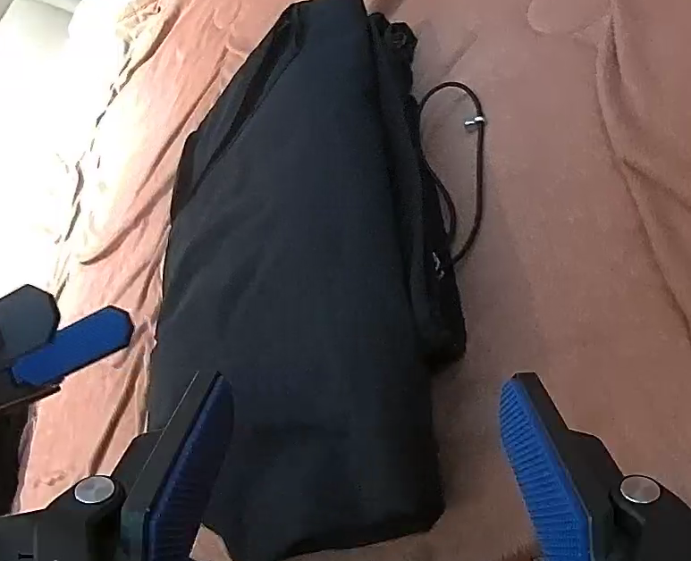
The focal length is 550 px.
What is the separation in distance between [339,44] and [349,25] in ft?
0.053

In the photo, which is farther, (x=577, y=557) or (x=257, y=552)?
(x=257, y=552)

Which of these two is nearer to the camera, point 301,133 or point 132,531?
point 132,531

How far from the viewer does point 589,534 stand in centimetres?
6.5

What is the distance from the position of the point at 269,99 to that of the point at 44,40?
5.160ft

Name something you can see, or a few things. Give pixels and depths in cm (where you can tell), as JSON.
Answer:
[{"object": "thin black cord", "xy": [481, 178]}, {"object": "pants", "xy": [301, 282], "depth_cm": 26.2}]

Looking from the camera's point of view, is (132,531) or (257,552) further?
(257,552)

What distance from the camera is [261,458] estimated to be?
0.249 metres

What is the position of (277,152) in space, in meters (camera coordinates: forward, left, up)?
(0.309, 0.038, 0.072)

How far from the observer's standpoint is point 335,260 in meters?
0.254

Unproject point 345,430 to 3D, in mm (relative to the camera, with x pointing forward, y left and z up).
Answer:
(221, 0, -60)

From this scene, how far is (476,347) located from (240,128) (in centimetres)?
21.5

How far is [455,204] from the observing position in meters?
0.279

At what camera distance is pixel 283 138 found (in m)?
0.308

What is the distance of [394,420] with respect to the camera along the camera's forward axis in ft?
0.696

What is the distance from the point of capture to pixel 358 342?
23.1 cm

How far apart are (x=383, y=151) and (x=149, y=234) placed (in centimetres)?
38.4

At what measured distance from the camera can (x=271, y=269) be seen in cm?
28.0
